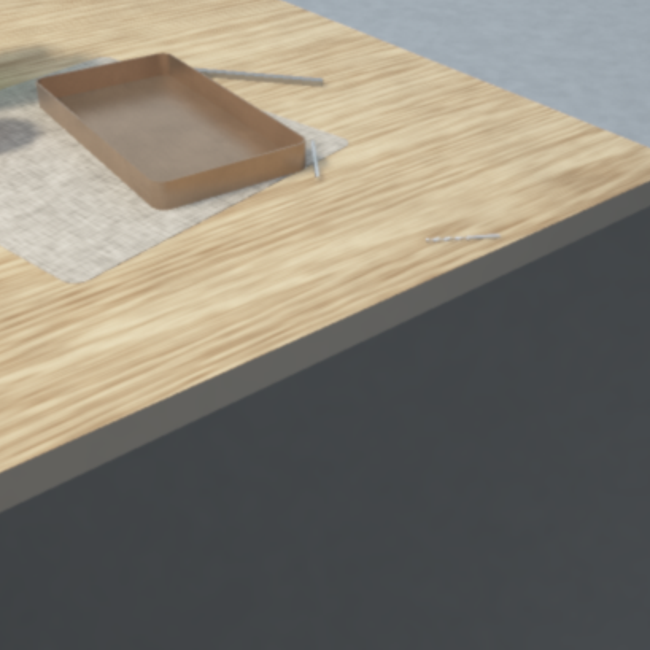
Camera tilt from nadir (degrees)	54°
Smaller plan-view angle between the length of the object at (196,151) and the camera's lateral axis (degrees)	55°
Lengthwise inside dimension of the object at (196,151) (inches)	11.5 inches
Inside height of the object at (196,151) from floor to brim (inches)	1.0 inches
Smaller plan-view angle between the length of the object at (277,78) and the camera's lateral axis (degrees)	11°
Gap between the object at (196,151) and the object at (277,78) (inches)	0.3 inches
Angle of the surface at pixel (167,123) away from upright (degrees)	90°
